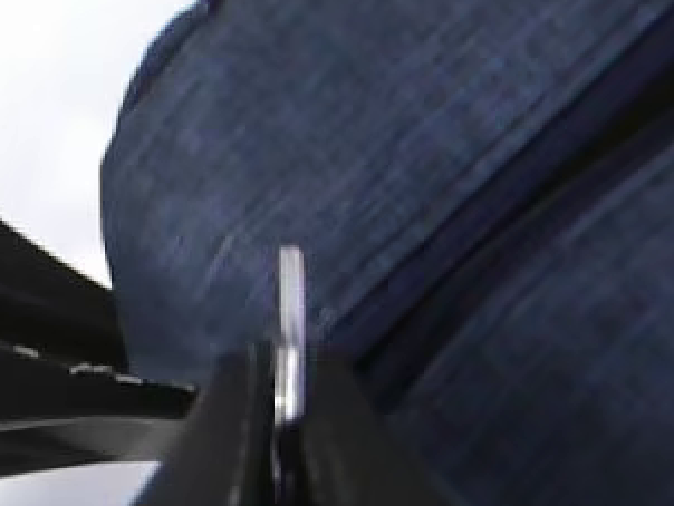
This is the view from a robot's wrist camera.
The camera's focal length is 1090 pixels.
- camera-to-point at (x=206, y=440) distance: 96 millimetres
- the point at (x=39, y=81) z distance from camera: 414 millimetres
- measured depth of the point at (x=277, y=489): 107 millimetres
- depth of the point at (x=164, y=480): 91 millimetres
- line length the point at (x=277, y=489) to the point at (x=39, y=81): 338 millimetres
